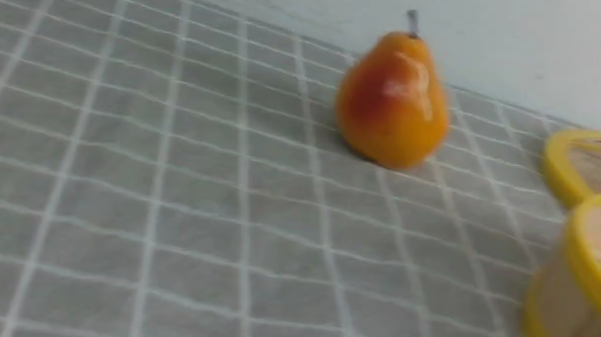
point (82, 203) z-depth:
42.1 centimetres
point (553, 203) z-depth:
63.0 centimetres
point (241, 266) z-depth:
42.6 centimetres
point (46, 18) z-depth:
56.9 centimetres
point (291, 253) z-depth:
45.2 centimetres
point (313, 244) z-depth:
46.6 centimetres
